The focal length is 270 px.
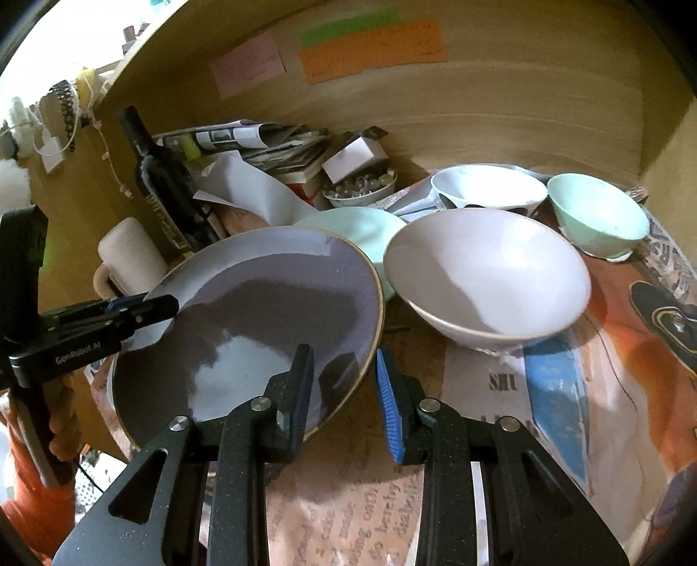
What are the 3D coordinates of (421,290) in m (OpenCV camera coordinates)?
(0.062, 0.002, 0.203)

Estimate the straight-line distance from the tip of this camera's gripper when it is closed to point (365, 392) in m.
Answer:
0.063

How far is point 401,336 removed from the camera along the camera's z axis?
0.207m

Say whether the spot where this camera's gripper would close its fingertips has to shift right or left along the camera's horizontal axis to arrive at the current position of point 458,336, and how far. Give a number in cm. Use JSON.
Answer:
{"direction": "right", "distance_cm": 6.3}

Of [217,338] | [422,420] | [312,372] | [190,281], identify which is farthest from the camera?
[190,281]

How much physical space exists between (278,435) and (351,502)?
4.09 inches

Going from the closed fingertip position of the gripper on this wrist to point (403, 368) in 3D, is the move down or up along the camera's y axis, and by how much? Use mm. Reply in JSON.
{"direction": "down", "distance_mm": 21}

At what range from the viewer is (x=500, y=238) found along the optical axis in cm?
21.3

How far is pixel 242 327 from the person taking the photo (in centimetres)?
18.8

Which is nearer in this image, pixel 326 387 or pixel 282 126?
pixel 326 387

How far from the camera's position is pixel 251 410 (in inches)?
2.92

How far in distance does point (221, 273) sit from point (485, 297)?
233 mm

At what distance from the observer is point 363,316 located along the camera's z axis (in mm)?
142

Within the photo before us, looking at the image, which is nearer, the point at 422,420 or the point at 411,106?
the point at 422,420

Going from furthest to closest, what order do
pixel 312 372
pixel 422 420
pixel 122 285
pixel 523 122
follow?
pixel 122 285 > pixel 523 122 > pixel 312 372 > pixel 422 420

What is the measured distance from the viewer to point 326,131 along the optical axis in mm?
372

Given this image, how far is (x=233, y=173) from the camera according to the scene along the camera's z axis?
0.317 m

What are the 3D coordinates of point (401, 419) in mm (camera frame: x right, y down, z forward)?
(18, 39, 72)

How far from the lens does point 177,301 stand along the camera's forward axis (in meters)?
0.186

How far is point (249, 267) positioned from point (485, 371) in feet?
0.657

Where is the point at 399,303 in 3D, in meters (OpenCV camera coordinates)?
(0.050, 0.013, 0.231)

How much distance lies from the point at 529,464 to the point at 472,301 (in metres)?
0.179

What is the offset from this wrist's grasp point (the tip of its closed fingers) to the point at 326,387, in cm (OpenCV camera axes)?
(-0.8, 0.9, -1.2)

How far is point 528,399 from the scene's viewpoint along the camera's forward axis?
0.445ft

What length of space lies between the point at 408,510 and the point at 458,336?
0.350 feet

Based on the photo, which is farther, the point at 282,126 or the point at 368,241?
the point at 282,126

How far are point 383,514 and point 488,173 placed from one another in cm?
38.9
